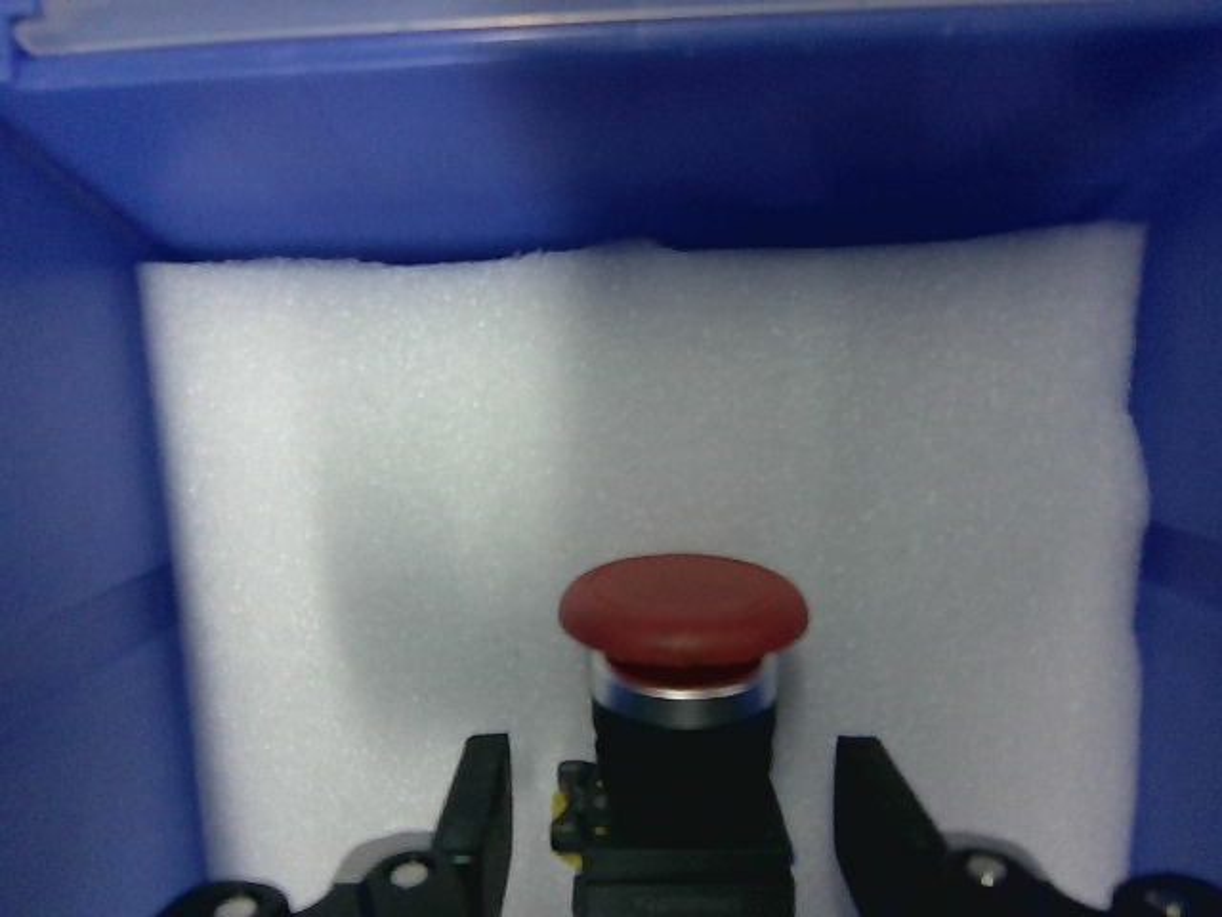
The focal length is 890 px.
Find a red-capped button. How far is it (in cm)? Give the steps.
Position in the image: (663, 612)
Endpoints: (560, 613), (806, 613)
Span in pixels = 806 - 560 = 246 px
True span ≈ 3.7 cm
Distance = focal length · true span / span in pixels = 890 · 3.7 / 246 = 13.4 cm
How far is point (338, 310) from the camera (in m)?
0.153
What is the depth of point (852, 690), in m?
0.161
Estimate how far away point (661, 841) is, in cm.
13.1
